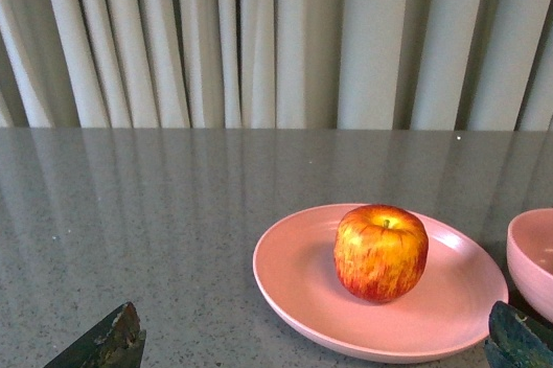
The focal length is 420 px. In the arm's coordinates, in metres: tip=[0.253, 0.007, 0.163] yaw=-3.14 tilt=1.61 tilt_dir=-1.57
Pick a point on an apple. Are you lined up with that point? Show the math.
Apple: at (382, 253)
Going straight down, the gripper lands: below the picture
Error right in the picture ≈ 0.071 m
Error up in the picture ≈ 0.166 m
Picture right, in the arm's axes = (cos(yaw), sin(yaw)) = (cos(-3.14), sin(-3.14)) = (-1.000, -0.002)
Picture up, in the arm's axes = (-sin(yaw), cos(yaw)) = (0.002, -1.000)
Move = error right × picture right + error up × picture up = 0.071 × (-1.000, -0.002) + 0.166 × (0.002, -1.000) = (-0.071, -0.166) m
New position = tip + move = (0.253, 0.007) + (-0.071, -0.166) = (0.182, -0.159) m
Distance to move = √((-0.071)² + (-0.166)²) = 0.181 m
Lined up (within 0.02 m)? 0.181 ≥ 0.02, so no
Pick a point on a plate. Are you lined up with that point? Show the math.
Plate: at (301, 286)
Going straight down, the gripper lands: below the picture
Error right in the picture ≈ 0.020 m
Error up in the picture ≈ 0.195 m
Picture right, in the arm's axes = (cos(yaw), sin(yaw)) = (cos(-3.14), sin(-3.14)) = (-1.000, -0.002)
Picture up, in the arm's axes = (-sin(yaw), cos(yaw)) = (0.002, -1.000)
Move = error right × picture right + error up × picture up = 0.020 × (-1.000, -0.002) + 0.195 × (0.002, -1.000) = (-0.020, -0.195) m
New position = tip + move = (0.253, 0.007) + (-0.020, -0.195) = (0.233, -0.188) m
Distance to move = √((-0.020)² + (-0.195)²) = 0.196 m
Lined up (within 0.02 m)? 0.196 ≥ 0.02, so no
